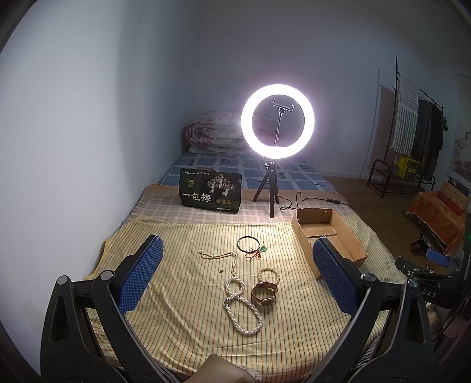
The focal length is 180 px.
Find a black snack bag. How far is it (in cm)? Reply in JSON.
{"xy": [206, 189], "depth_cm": 66.5}
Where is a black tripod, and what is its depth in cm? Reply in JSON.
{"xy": [270, 176], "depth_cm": 66.4}
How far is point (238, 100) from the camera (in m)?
1.666
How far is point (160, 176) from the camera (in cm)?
94.8
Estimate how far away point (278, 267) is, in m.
0.447
